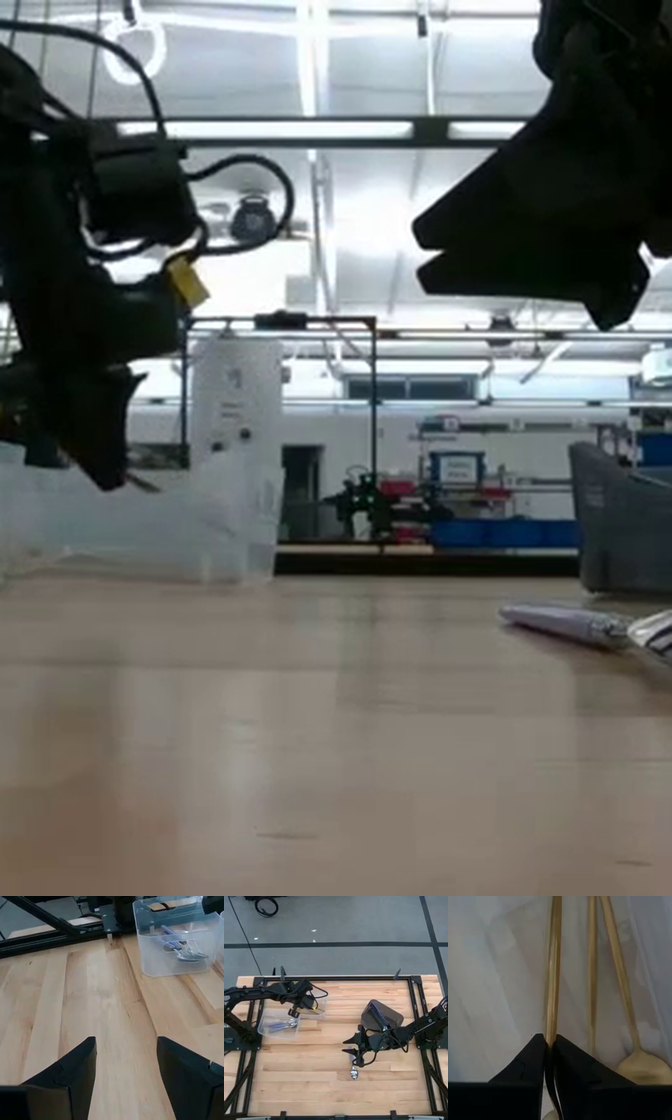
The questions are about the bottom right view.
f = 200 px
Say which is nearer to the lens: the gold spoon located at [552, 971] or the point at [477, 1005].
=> The gold spoon located at [552, 971]
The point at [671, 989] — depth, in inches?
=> Approx. 5.7 in
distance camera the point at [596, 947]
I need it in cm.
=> Approx. 14.9 cm
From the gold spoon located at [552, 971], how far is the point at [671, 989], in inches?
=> Approx. 3.3 in
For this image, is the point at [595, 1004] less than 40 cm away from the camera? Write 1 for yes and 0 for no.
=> 1
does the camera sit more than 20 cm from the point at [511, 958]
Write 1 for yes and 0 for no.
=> 0
